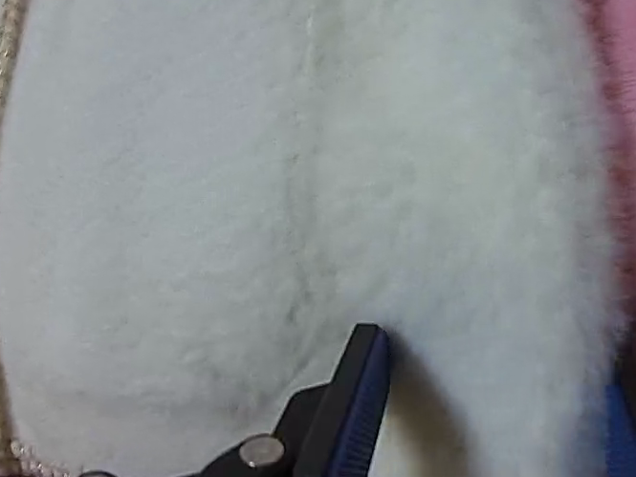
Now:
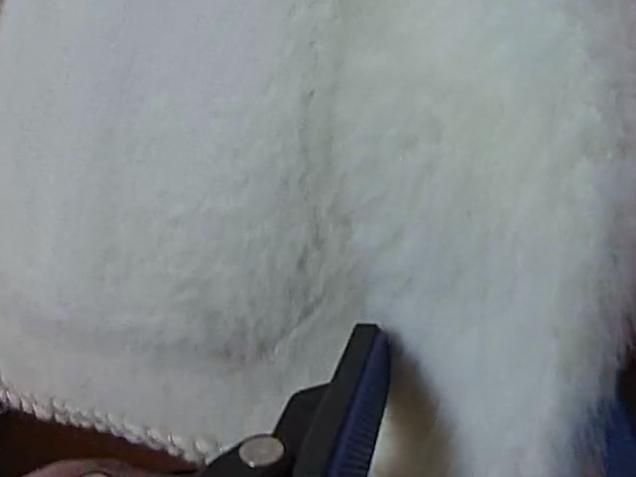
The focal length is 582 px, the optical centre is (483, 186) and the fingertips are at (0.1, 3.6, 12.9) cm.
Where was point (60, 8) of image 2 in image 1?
[68, 94]
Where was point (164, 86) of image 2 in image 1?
[162, 163]
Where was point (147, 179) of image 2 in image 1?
[152, 250]
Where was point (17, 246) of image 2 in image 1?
[37, 322]
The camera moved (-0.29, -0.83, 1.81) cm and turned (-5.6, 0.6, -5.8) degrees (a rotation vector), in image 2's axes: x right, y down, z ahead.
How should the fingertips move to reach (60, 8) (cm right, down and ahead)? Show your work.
Match in image 1: (68, 94)
Lens distortion: too large to triangulate
Depth ≈ 16.2 cm
Right of the camera ≈ -15.3 cm
Down from the camera ≈ -6.5 cm
Offset = (right, down, depth) − fingertips = (-15.3, -6.5, 16.2) − (0.1, 3.6, 12.9) = (-15.4, -10.1, 3.3) cm
If I closed now, would that point be between the fingertips? no
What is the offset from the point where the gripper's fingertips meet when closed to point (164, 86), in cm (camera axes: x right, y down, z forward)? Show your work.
Match in image 1: (162, 163)
Lens distortion: too large to triangulate
Depth ≈ 13.9 cm
Right of the camera ≈ -8.6 cm
Down from the camera ≈ -2.7 cm
Offset = (right, down, depth) − fingertips = (-8.6, -2.7, 13.9) − (0.1, 3.6, 12.9) = (-8.7, -6.3, 1.0) cm
If I closed now, would that point be between the fingertips? no
